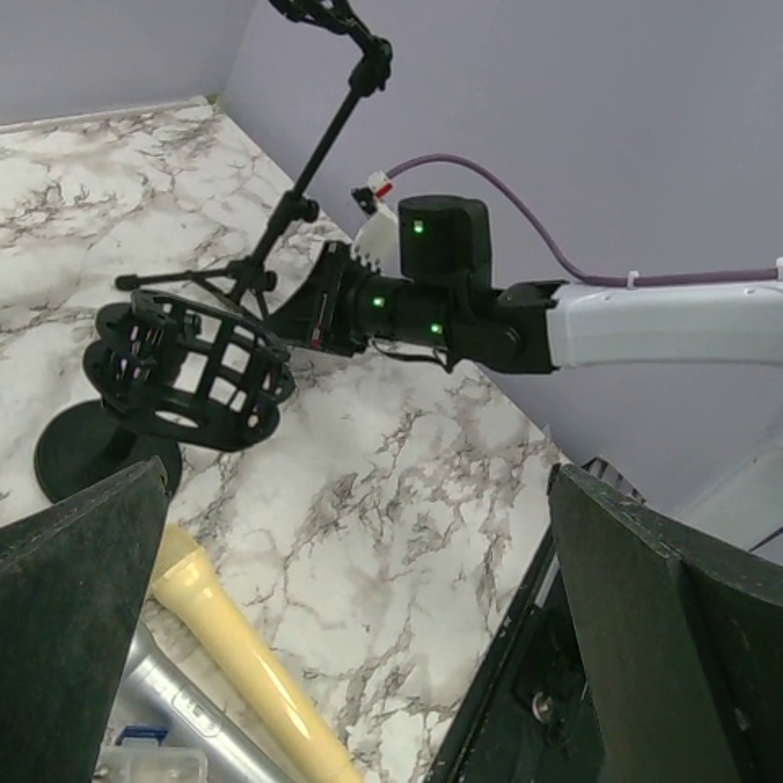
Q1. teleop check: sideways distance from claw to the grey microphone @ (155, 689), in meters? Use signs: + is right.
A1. -0.138

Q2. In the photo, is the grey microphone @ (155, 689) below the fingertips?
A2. yes

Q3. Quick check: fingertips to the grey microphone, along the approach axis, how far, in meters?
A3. 0.036

